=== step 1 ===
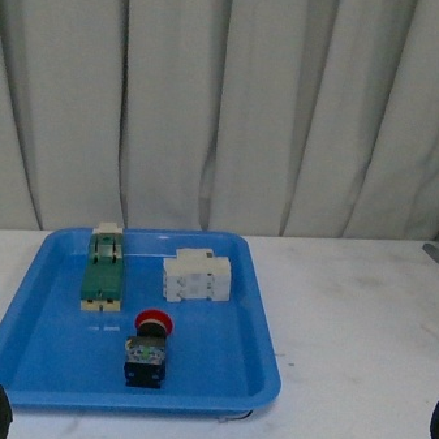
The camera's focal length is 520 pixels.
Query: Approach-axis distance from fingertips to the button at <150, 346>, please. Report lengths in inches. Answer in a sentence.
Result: To be level with the button at <150, 346>, the gripper must still advance 12.1 inches.
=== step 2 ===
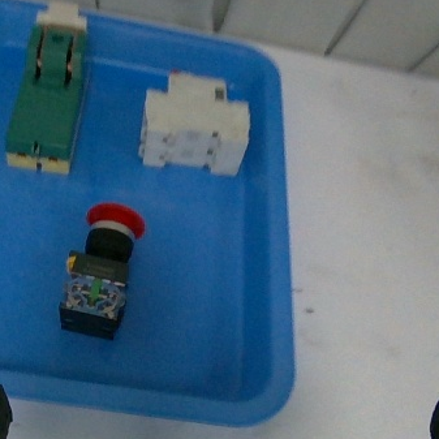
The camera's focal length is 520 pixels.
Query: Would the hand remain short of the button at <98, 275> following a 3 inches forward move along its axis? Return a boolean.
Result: True
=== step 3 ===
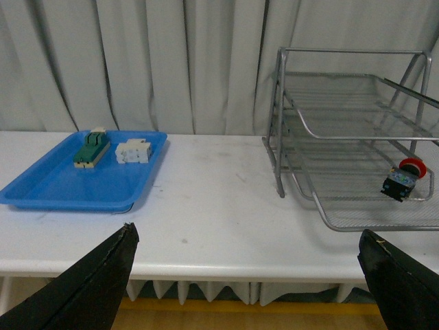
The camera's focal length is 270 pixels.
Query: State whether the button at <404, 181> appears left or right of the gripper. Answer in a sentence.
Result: The button at <404, 181> lies to the gripper's right.
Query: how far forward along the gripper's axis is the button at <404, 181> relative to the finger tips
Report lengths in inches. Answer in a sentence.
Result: In the pointing direction, the distance still to close between the jaws and the button at <404, 181> is 10.0 inches.
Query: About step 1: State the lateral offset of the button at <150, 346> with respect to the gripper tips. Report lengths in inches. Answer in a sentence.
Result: To line the gripper up with the button at <150, 346>, it needs to move 0.9 inches to the left.
